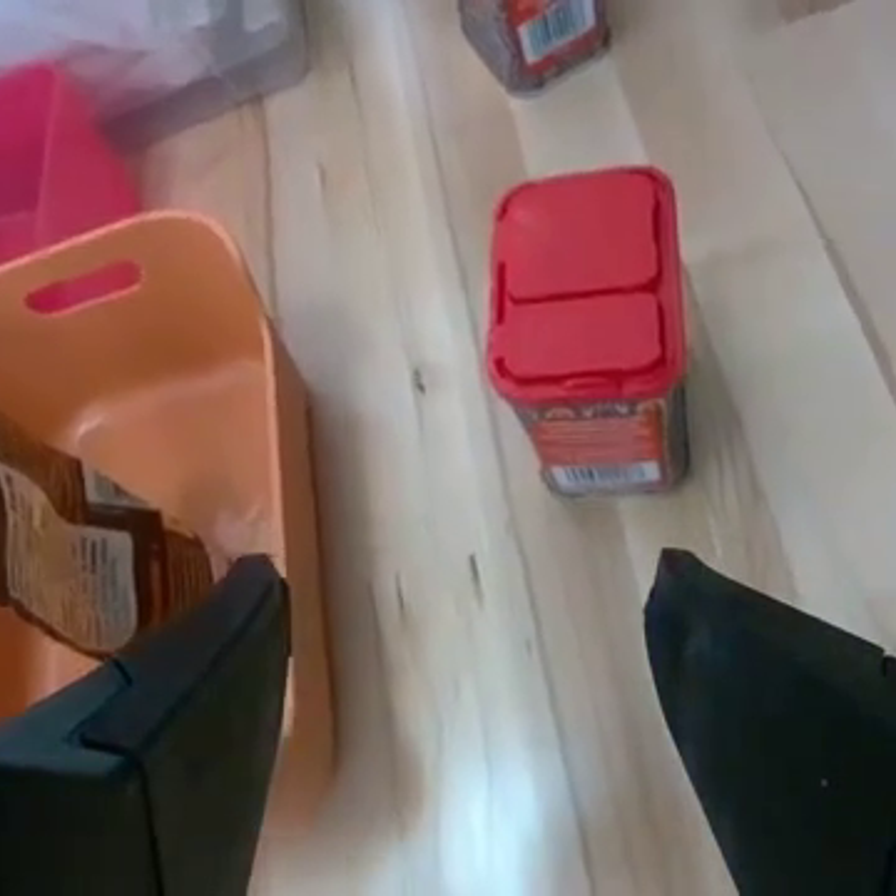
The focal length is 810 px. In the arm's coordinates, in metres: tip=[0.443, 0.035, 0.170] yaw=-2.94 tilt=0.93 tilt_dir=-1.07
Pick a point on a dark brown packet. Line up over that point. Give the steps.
Dark brown packet: pixel (60, 548)
Spot straight below the gripper: (626, 774)
Gap right in the picture ≈ -0.127 m
Gap up in the picture ≈ 0.048 m
Picture right, in the arm's axes = (cos(yaw), sin(yaw)) = (cos(-2.94), sin(-2.94)) = (-0.980, -0.200)
Picture up, in the arm's axes = (-sin(yaw), cos(yaw)) = (0.200, -0.980)
Move = gap right × picture right + gap up × picture up = -0.127 × (-0.980, -0.200) + 0.048 × (0.200, -0.980) = (0.134, -0.022) m
New position = tip + move = (0.443, 0.035) + (0.134, -0.022) = (0.577, 0.013) m
Length of the move = √(0.134² + (-0.022)²) = 0.136 m
Lined up before moving (within 0.02 m)? 0.136 ≥ 0.02, so no
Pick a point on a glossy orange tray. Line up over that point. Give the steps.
Glossy orange tray: pixel (172, 337)
Spot straight below the gripper: (626, 774)
Gap right in the picture ≈ -0.139 m
Gap up in the picture ≈ 0.157 m
Picture right, in the arm's axes = (cos(yaw), sin(yaw)) = (cos(-2.94), sin(-2.94)) = (-0.980, -0.200)
Picture up, in the arm's axes = (-sin(yaw), cos(yaw)) = (0.200, -0.980)
Move = gap right × picture right + gap up × picture up = -0.139 × (-0.980, -0.200) + 0.157 × (0.200, -0.980) = (0.168, -0.126) m
New position = tip + move = (0.443, 0.035) + (0.168, -0.126) = (0.611, -0.091) m
Length of the move = √(0.168² + (-0.126)²) = 0.210 m
Lined up before moving (within 0.02 m)? 0.210 ≥ 0.02, so no
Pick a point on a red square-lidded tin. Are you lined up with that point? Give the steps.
Red square-lidded tin: pixel (586, 324)
Spot straight below the gripper: (626, 774)
Gap right in the picture ≈ 0.016 m (as if seen from straight overhead; perspective puts the point's pixel left of the landing spot)
Gap up in the picture ≈ 0.094 m
Picture right, in the arm's axes = (cos(yaw), sin(yaw)) = (cos(-2.94), sin(-2.94)) = (-0.980, -0.200)
Picture up, in the arm's axes = (-sin(yaw), cos(yaw)) = (0.200, -0.980)
Move = gap right × picture right + gap up × picture up = 0.016 × (-0.980, -0.200) + 0.094 × (0.200, -0.980) = (0.003, -0.095) m
New position = tip + move = (0.443, 0.035) + (0.003, -0.095) = (0.446, -0.060) m
Length of the move = √(0.003² + (-0.095)²) = 0.095 m
Lined up (within 0.02 m)? 0.095 ≥ 0.02, so no
